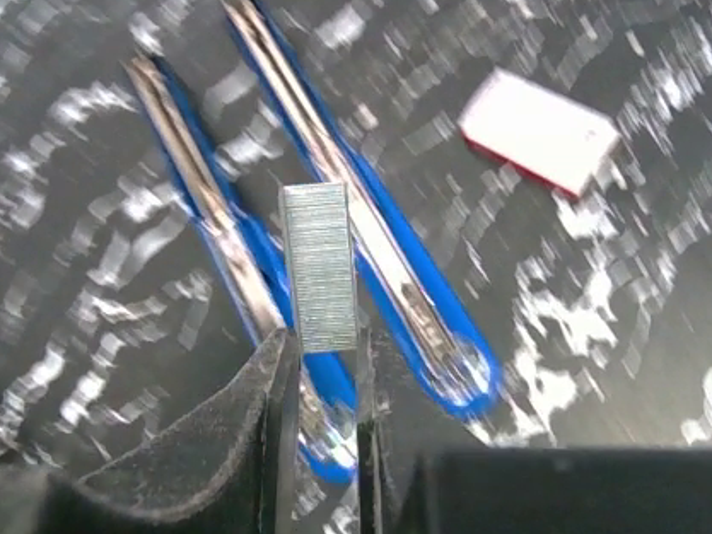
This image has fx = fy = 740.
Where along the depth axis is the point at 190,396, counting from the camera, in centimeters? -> 39.2
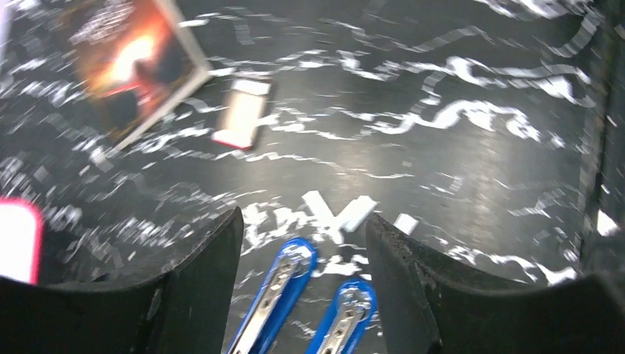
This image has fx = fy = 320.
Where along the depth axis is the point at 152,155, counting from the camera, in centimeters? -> 35.9
